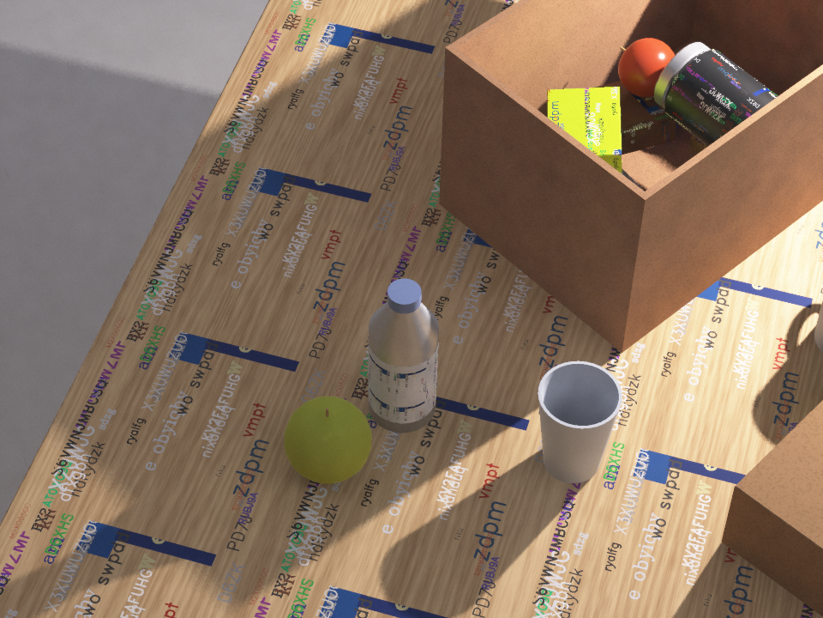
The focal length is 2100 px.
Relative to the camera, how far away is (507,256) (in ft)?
6.900

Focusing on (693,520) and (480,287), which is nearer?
(693,520)

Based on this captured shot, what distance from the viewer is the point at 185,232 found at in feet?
6.968

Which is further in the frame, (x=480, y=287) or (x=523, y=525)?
(x=480, y=287)

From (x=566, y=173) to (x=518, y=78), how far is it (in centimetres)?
19.4

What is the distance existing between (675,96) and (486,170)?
200 millimetres

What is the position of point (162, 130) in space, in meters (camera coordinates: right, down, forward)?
(-0.382, -0.274, 3.218)

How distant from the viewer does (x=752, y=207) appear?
2.045 metres

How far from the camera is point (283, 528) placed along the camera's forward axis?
190.1 centimetres

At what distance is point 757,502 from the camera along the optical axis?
71.62 inches

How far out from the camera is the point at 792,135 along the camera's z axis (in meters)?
2.008

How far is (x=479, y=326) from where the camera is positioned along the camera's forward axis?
205.3 cm

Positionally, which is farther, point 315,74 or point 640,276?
point 315,74

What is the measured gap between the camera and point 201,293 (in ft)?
6.803

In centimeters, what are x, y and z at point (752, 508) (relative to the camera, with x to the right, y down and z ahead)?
(29.7, 17.4, 183.0)

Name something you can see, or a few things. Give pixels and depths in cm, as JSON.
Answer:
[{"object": "box", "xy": [590, 119], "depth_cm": 206.5}, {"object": "cup", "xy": [577, 405], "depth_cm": 193.5}]

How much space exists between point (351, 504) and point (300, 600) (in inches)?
4.37

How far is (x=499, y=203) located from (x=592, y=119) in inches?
4.88
